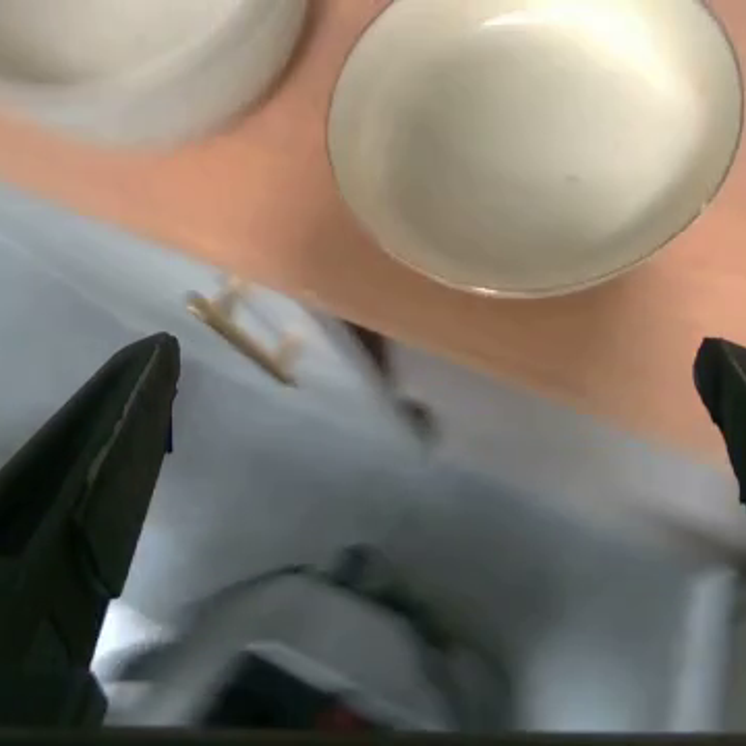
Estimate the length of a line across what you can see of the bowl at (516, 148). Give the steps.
Real size ≈ 14.8 cm
Endpoints: (330, 148), (734, 148)
Size in the image = 734 − 330 = 404 px
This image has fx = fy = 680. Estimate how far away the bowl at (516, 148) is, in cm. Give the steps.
Depth = focal length × real size / size in the image = 680 × 14.8 / 404 = 24.9 cm
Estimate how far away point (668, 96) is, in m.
0.253
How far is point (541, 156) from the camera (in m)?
0.264
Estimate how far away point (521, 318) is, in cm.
24.4
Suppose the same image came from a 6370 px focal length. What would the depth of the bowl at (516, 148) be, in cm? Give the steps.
Depth = focal length × real size / size in the image = 6370 × 14.8 / 404 = 233.4 cm
